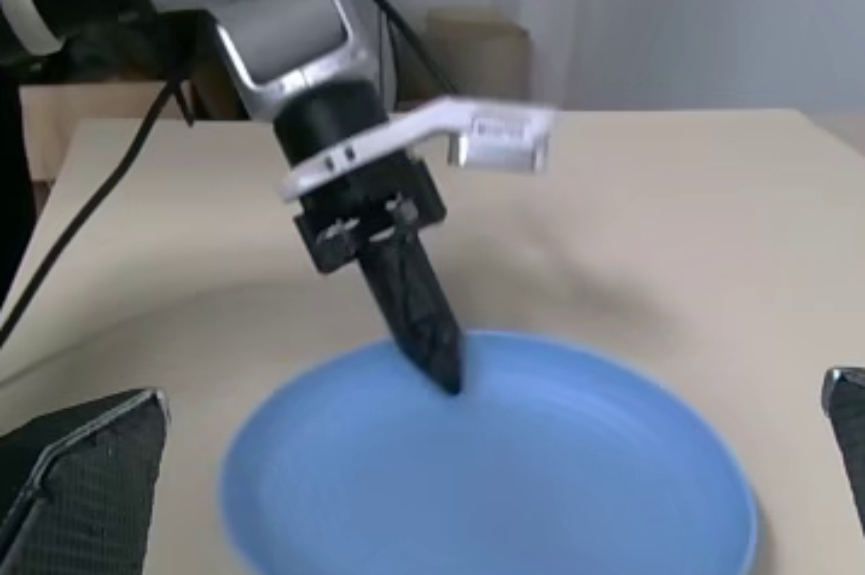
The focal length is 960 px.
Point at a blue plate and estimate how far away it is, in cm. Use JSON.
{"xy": [537, 530], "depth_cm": 34.6}
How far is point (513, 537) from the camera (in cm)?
34.1
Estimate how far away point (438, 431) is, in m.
0.40
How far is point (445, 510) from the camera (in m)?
0.35
